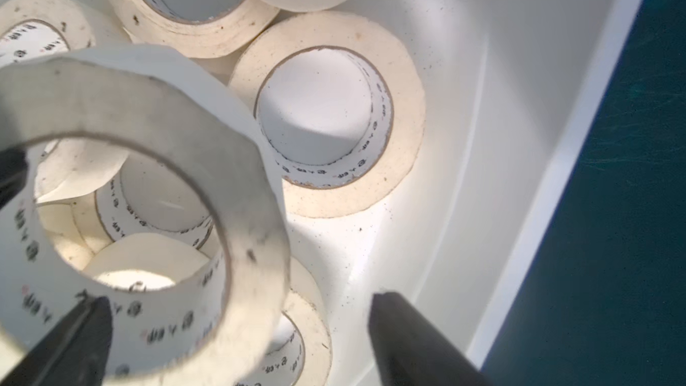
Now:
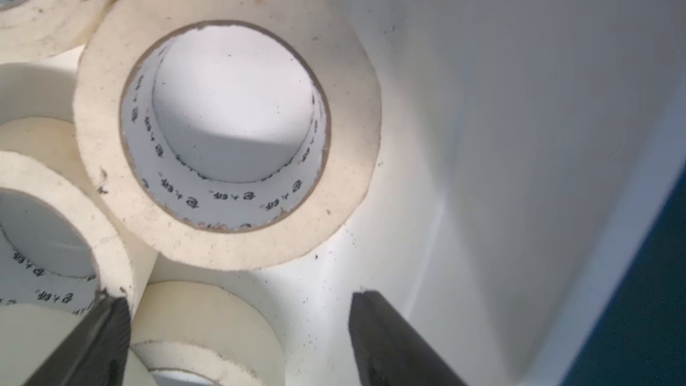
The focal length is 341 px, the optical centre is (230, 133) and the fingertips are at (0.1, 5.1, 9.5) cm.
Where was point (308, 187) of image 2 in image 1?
[372, 162]
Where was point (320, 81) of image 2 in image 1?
[390, 89]
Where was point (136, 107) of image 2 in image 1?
[259, 98]
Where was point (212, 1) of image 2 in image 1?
[330, 34]
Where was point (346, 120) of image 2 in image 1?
[403, 116]
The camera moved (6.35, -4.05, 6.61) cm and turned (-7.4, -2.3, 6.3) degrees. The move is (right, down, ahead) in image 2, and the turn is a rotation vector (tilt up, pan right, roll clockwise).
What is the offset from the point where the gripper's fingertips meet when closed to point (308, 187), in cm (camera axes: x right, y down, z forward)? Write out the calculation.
In image 1: (372, 162)
Lens distortion: small
Corrected for the turn = (372, 162) rotated by (7.4, 2.3, -6.3) degrees = (388, 101)
Parallax in y = 101 - 187 = -86 px
Pixels from centre = 101 - 133 = -32 px
Depth = (focal length × move down - pixels from centre × move ahead) / parallax = (341 × (-4.05) - (-32) × 6.61) / (-86) = (-1381.05 - (-211.52)) / (-86) = -1169.53 / (-86) = 13.6 cm
Right of the camera ≈ 3.1 cm
Down from the camera ≈ 2.0 cm
From the fingertips = (right, down, depth) - fingertips = (3.1, 2.0, 13.6) - (0.1, 5.1, 9.5) = (3.0, -3.1, 4.1) cm
Between the fingers? no
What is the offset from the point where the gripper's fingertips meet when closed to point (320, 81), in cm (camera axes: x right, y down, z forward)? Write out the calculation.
In image 1: (390, 89)
Lens distortion: small
Corrected for the turn = (390, 89) rotated by (7.4, 2.3, -6.3) degrees = (403, 23)
Parallax in x = 403 - 320 = 83 px
Pixels from centre = 403 - 230 = 173 px
Depth = (focal length × move right - pixels from centre × move ahead) / parallax = (341 × 6.35 - 173 × 6.61) / 83 = (2165.35 - 1143.53) / 83 = 1021.82 / 83 = 12.3 cm
Right of the camera ≈ 3.3 cm
Down from the camera ≈ -1.7 cm
From the fingertips = (right, down, depth) - fingertips = (3.3, -1.7, 12.3) - (0.1, 5.1, 9.5) = (3.2, -6.8, 2.8) cm
Between the fingers? no
